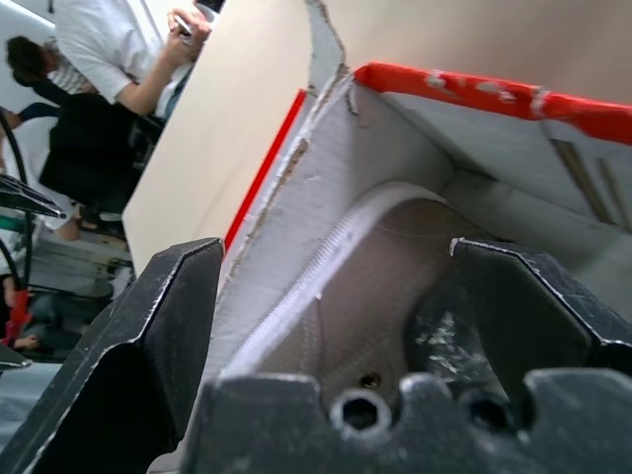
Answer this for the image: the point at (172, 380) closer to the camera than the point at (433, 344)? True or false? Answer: true
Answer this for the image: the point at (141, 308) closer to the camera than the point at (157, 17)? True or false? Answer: true
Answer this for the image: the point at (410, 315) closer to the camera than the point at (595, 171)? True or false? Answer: false
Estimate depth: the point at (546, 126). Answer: approx. 9.1 centimetres
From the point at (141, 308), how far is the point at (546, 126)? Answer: approx. 9.6 centimetres
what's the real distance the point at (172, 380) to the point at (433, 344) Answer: approx. 10.0 centimetres
